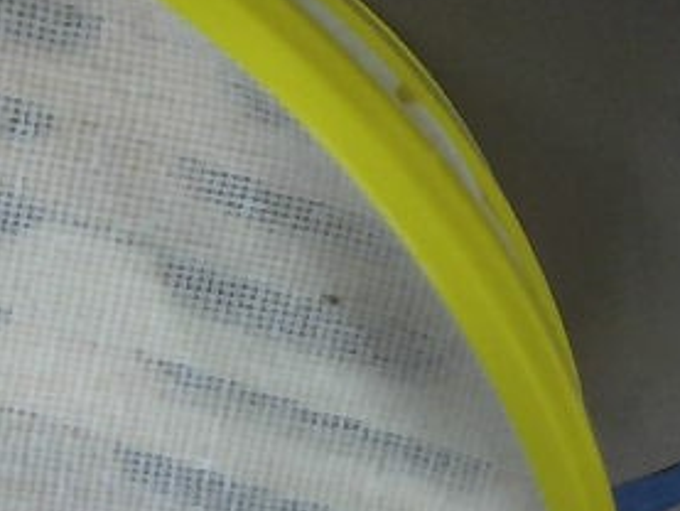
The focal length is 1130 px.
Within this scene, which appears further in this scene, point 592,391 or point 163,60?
point 592,391

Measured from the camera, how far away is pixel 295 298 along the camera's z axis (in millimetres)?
161

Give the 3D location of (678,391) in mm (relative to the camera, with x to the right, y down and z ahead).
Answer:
(76, 31, 250)

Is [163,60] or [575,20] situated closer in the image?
[163,60]

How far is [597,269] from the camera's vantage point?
0.808ft

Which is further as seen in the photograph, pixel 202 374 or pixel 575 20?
pixel 575 20

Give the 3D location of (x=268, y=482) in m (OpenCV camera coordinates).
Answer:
(-0.010, 0.033, 0.169)

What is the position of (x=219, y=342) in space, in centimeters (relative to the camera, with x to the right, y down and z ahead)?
(-1.7, 1.2, 16.5)

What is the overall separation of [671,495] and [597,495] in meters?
0.137

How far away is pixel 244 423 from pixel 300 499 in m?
0.014

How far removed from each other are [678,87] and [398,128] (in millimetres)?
136

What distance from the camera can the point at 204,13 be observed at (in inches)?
4.63

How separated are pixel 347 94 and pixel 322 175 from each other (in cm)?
3.6

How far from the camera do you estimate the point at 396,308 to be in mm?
157

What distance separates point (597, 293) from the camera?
24.8 centimetres

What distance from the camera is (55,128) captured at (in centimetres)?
16.0

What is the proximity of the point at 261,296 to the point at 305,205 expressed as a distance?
15 mm

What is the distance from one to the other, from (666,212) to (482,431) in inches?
4.14

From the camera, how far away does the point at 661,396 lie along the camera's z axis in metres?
0.251

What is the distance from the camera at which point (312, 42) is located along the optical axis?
118mm

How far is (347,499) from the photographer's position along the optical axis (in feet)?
0.544
